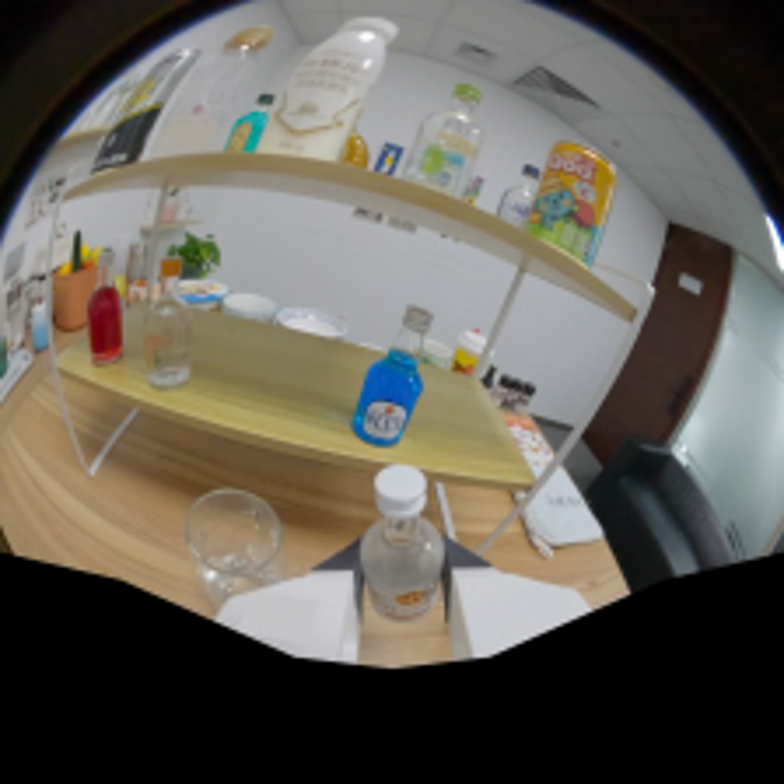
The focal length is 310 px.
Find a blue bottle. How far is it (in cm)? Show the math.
Location: (393, 386)
Opposite edges: (373, 444), (419, 308)
Size in pixels = sqrt((419 - 373)**2 + (444 - 308)**2) = 144 px
Actual size ~ 9.9 cm
Distance from the camera = focal length * actual size / size in pixels = 310 * 9.9 / 144 = 21.3 cm
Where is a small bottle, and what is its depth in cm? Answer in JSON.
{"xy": [400, 558], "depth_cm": 10.2}
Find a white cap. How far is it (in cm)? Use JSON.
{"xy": [400, 491], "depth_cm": 9.0}
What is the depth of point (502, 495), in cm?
46.3
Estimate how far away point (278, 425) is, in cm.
20.5
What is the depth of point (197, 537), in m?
0.157
